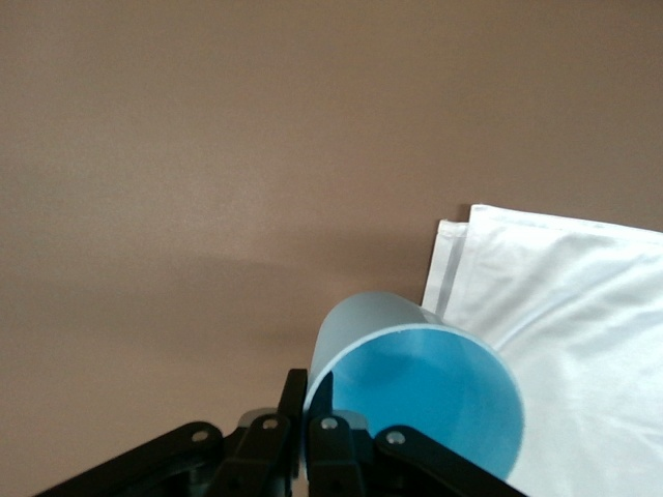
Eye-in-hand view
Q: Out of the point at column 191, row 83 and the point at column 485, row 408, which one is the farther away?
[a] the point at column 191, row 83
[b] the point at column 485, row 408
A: [a] the point at column 191, row 83
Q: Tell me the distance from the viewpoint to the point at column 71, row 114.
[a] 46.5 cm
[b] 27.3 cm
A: [b] 27.3 cm
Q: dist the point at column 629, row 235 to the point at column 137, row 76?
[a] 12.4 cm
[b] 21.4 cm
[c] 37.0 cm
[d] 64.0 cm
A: [c] 37.0 cm
